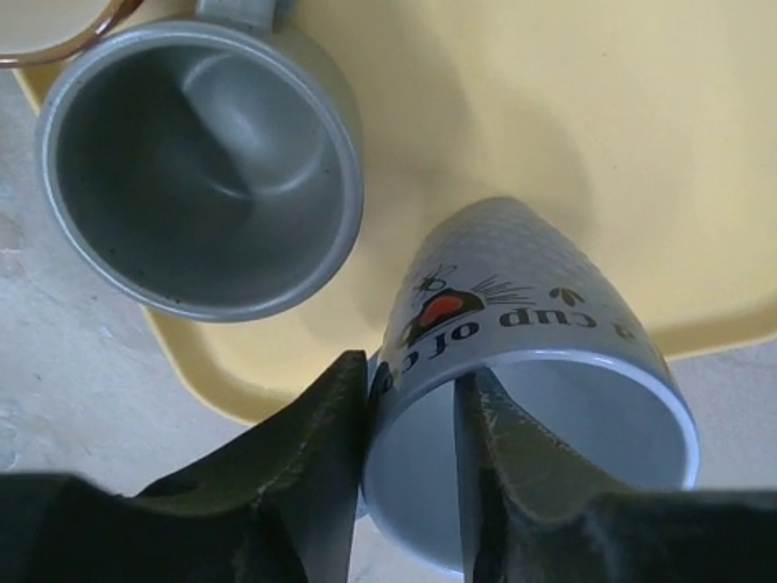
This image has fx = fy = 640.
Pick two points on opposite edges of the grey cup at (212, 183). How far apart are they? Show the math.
Real size ≈ 6.6 cm
Endpoints: (159, 21), (257, 318)
Size in pixels = √((257 − 159)² + (318 − 21)²) = 313 px
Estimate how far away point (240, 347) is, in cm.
21.8
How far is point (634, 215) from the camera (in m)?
0.200
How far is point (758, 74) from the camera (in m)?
0.179
